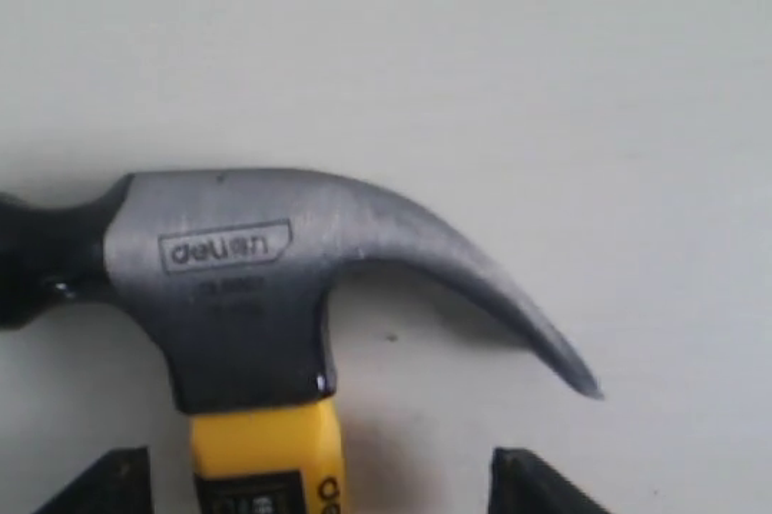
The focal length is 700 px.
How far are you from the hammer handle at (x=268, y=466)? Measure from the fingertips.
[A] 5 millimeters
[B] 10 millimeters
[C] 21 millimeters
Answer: C
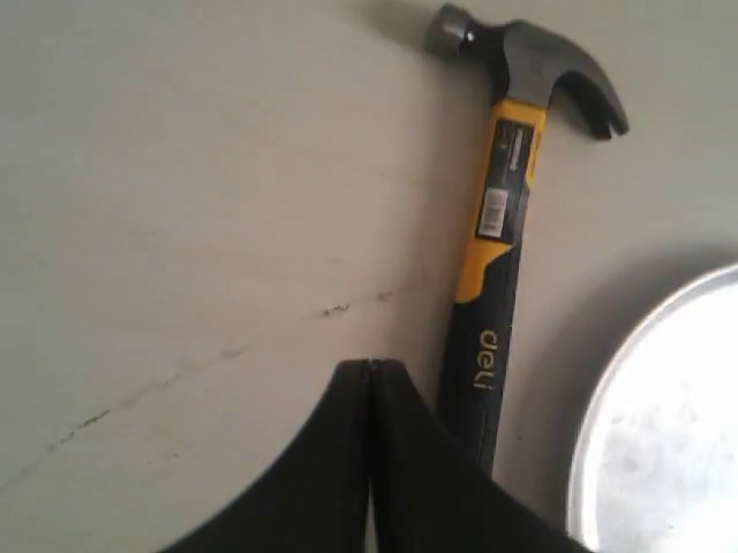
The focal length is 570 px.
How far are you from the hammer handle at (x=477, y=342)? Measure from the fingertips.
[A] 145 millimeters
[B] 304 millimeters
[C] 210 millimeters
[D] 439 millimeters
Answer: A
